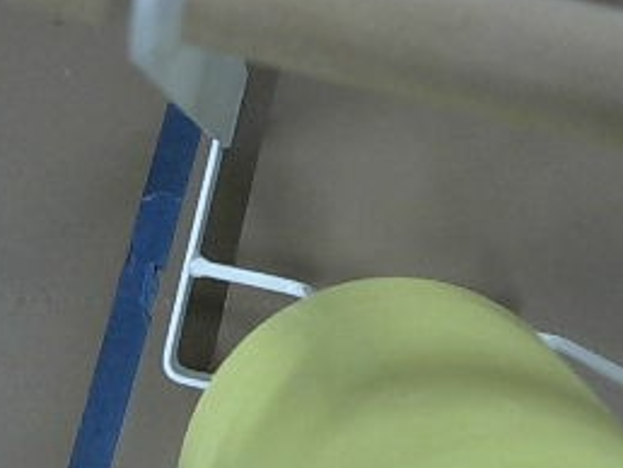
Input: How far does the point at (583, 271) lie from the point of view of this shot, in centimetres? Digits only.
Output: 27.9
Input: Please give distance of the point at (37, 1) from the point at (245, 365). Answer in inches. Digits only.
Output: 3.4
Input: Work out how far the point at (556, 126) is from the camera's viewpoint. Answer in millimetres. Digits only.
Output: 107
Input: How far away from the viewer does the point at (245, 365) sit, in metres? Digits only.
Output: 0.178
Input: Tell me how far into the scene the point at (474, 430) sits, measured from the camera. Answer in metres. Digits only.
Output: 0.127
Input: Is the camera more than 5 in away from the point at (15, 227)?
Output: yes
